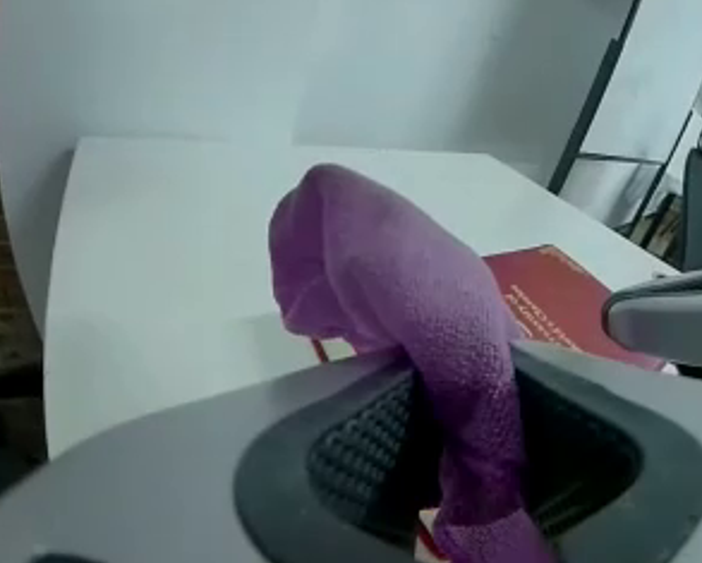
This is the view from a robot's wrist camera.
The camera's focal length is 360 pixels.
In the actual world, the spot at pixel x=549, y=255 is how far from the spot at pixel x=640, y=73?

around 88.3 cm

What's the camera depth reading for the spot at pixel x=528, y=87?

around 93.0 cm

Q: distance between the spot at pixel x=547, y=149 and the spot at pixel x=310, y=68?

around 103.7 cm

